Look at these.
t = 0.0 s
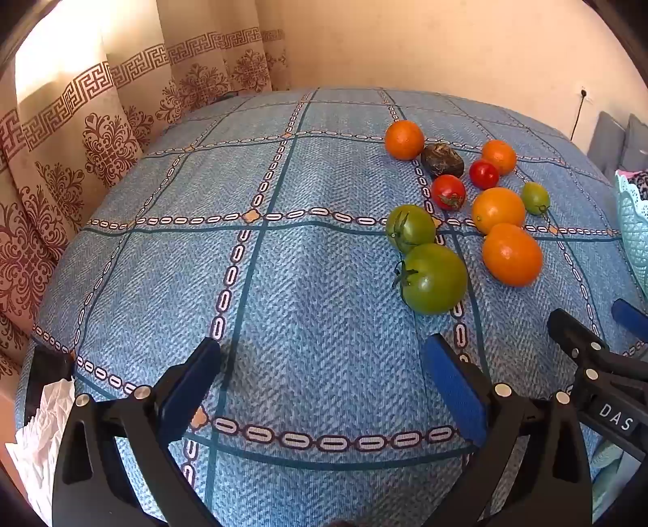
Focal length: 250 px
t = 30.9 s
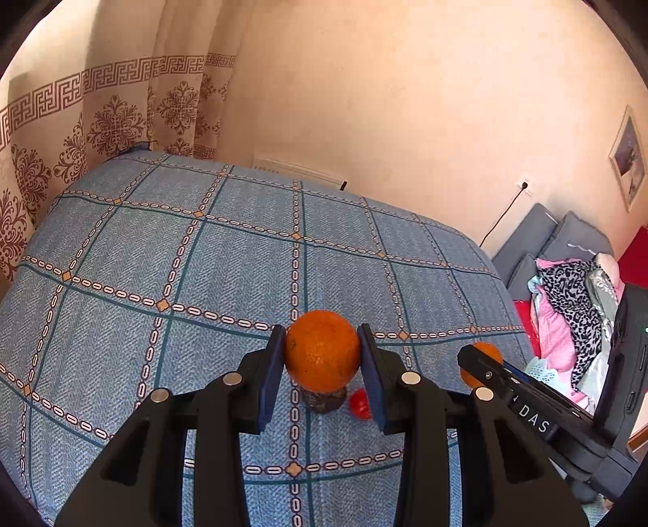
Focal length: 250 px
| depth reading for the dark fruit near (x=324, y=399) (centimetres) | 17.9 |
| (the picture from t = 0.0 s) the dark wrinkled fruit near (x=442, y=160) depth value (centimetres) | 17.6 |
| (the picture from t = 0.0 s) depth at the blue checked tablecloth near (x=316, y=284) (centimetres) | 13.2 |
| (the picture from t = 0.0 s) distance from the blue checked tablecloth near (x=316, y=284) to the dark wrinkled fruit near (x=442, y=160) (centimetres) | 14.9 |
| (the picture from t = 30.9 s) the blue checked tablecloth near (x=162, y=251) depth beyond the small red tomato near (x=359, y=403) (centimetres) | 4.0 |
